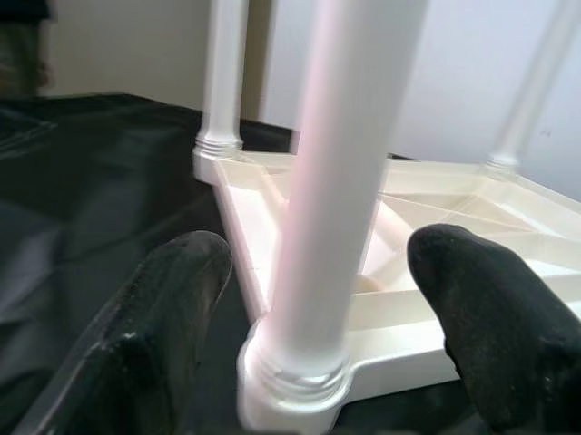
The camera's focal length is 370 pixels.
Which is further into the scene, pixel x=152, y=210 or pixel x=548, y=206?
Pixel x=548, y=206
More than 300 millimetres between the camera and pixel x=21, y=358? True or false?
False
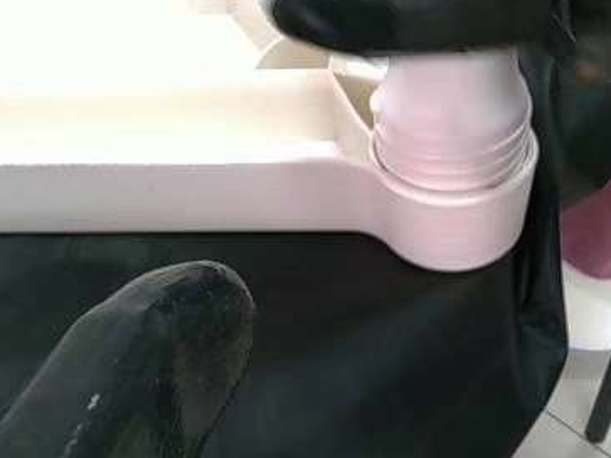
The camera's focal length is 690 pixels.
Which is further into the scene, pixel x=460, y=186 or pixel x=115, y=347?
Pixel x=460, y=186
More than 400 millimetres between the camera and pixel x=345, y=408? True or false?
False
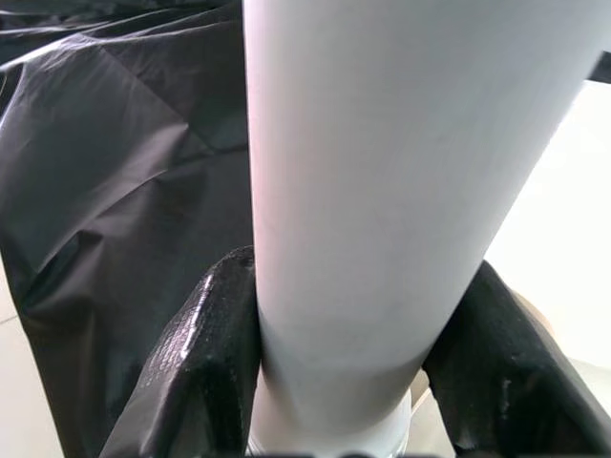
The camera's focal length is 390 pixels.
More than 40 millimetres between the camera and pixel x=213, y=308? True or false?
True
